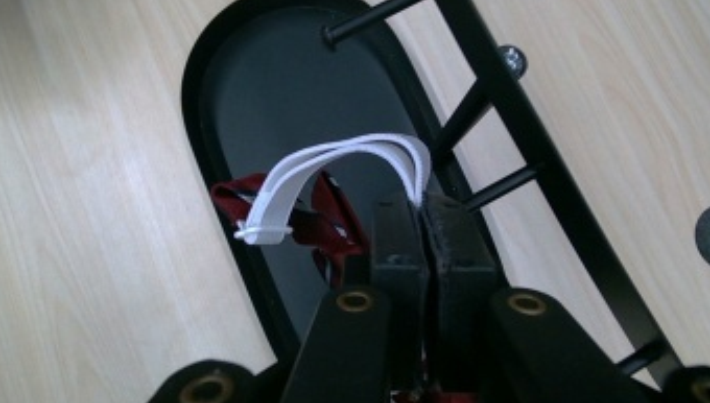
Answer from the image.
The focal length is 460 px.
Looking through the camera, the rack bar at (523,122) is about 5.3 inches away.
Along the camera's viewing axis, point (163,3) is 13.2 inches out.
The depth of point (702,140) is 12.8 inches.
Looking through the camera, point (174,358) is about 12.1 inches away.
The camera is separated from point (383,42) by 12.7 inches.
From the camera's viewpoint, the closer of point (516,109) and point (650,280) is point (516,109).
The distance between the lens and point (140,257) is 12.4 inches.
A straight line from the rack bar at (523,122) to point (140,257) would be 10.8 inches long.
